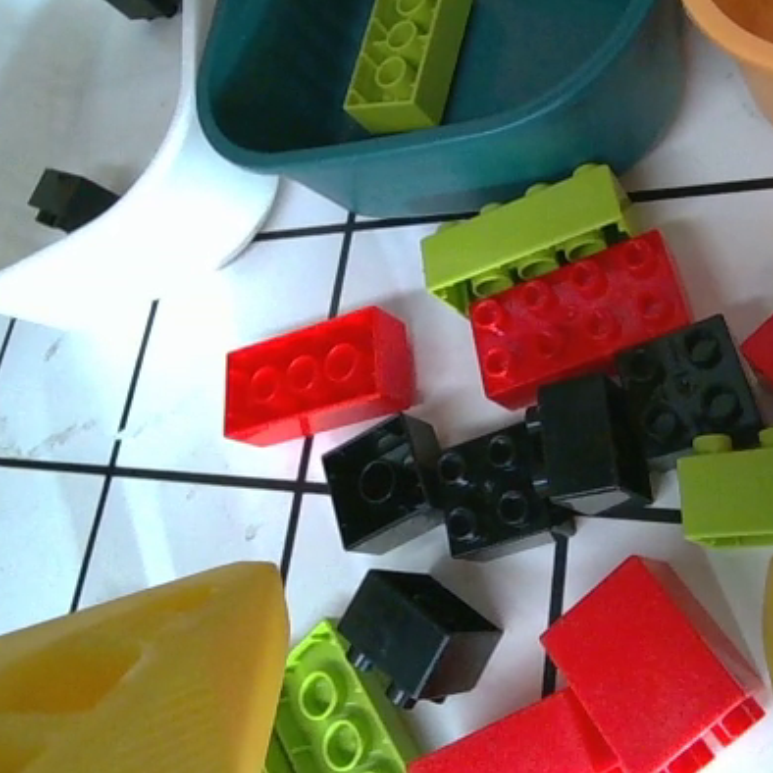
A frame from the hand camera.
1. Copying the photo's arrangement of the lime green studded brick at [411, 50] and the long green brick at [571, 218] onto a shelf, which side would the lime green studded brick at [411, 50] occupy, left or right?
left
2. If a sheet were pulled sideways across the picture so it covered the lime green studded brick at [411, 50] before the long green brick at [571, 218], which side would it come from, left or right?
left
